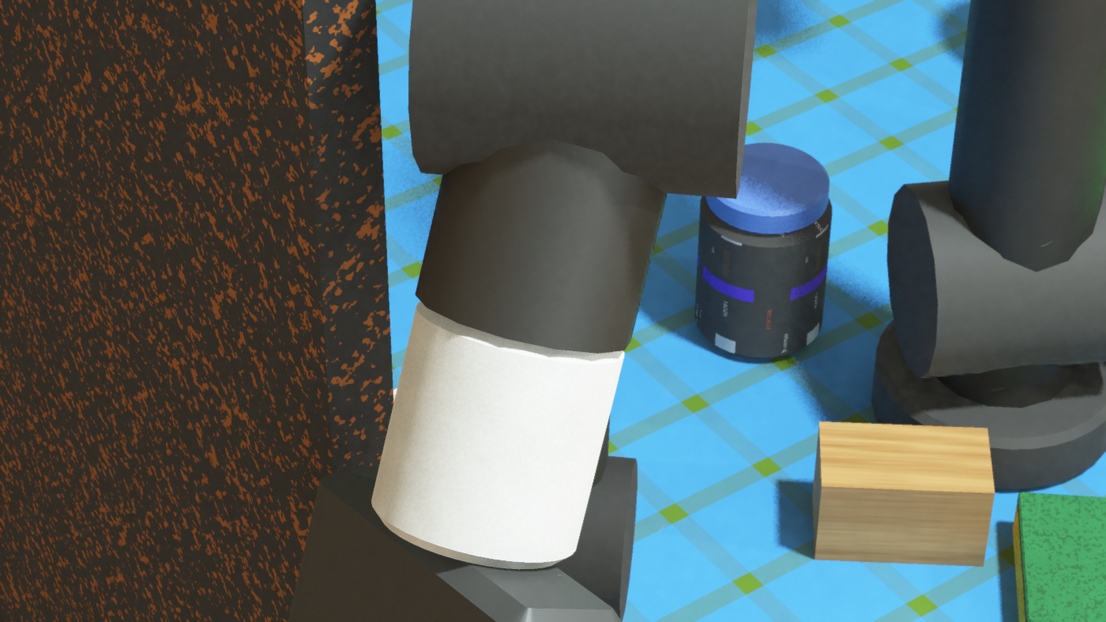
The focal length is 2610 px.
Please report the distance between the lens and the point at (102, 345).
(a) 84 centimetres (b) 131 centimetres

(a) 84 centimetres

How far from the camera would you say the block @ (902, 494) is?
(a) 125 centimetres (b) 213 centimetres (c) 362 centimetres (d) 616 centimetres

(a) 125 centimetres

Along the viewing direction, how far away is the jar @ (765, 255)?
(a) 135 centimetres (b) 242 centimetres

(a) 135 centimetres

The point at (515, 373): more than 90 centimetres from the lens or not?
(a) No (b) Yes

(a) No

